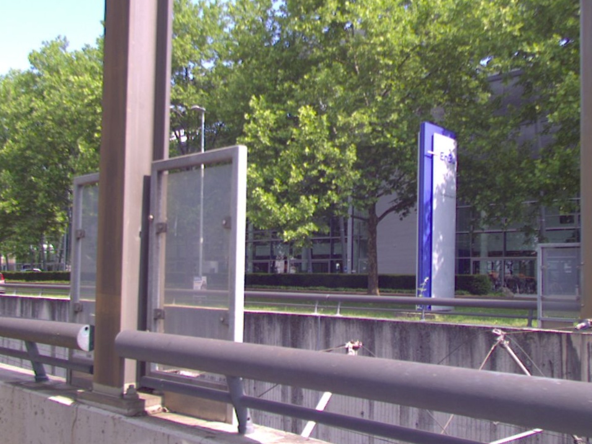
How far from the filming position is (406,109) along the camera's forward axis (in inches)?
90.2

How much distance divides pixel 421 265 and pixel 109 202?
1306 inches

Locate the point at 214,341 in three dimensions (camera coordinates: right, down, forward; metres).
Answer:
(-1.90, 2.72, 14.28)

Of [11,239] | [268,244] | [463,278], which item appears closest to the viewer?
[268,244]

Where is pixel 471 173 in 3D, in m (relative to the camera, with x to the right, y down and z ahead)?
(5.59, -1.49, 19.79)

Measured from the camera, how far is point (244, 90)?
2595mm

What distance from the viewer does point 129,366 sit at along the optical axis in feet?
53.9

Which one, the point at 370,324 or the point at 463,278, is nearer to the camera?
the point at 370,324

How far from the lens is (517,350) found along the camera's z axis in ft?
31.0

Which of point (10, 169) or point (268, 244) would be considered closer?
point (268, 244)

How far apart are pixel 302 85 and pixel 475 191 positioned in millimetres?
18248

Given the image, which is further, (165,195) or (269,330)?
(165,195)

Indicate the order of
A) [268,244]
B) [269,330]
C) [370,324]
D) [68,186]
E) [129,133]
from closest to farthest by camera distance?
1. [268,244]
2. [370,324]
3. [269,330]
4. [129,133]
5. [68,186]

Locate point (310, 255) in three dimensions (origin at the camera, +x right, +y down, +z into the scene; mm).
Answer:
(61, 138, 2623)

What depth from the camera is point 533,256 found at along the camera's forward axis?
54.1 meters

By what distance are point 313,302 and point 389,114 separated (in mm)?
800

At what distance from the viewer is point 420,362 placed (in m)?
10.6

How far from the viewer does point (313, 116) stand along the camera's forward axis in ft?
8.65

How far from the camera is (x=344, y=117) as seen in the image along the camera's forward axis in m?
2.43

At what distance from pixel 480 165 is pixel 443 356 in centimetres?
1134

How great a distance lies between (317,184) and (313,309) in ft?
1.67

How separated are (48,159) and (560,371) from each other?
40726 mm

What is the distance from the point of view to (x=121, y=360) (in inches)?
660
